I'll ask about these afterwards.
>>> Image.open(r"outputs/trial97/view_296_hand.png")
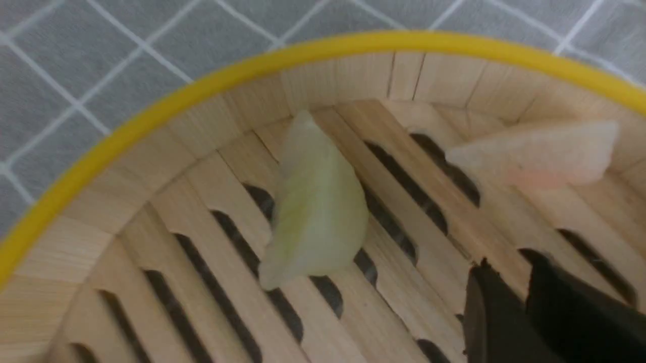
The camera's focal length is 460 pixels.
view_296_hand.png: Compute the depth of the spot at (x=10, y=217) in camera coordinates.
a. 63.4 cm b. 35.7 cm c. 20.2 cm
c.
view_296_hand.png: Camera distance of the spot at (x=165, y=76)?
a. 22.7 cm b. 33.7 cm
a.
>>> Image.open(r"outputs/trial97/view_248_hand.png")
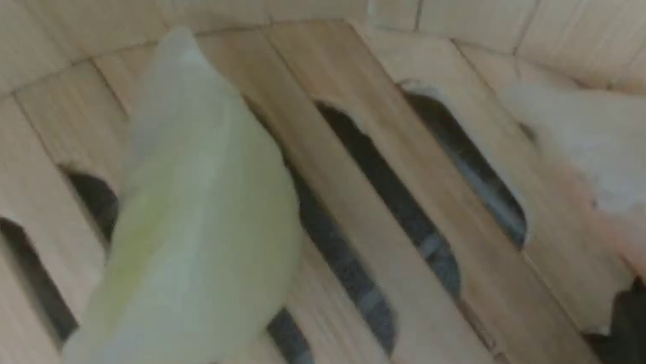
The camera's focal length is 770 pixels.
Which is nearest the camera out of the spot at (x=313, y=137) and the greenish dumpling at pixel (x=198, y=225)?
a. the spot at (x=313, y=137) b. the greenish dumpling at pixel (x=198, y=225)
b.
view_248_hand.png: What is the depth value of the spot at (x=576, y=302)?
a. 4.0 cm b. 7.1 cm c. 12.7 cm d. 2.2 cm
c.
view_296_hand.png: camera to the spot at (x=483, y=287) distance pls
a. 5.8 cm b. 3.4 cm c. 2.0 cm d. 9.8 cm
d.
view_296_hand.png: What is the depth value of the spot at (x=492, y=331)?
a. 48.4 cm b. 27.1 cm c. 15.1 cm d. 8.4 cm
d.
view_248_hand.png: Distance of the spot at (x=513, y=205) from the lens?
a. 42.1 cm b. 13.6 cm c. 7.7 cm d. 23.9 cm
b.
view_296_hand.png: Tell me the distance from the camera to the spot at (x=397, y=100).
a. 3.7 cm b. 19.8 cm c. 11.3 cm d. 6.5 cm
b.
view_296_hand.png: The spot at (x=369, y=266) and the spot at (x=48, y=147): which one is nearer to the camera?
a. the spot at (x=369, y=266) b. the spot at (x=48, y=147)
a.
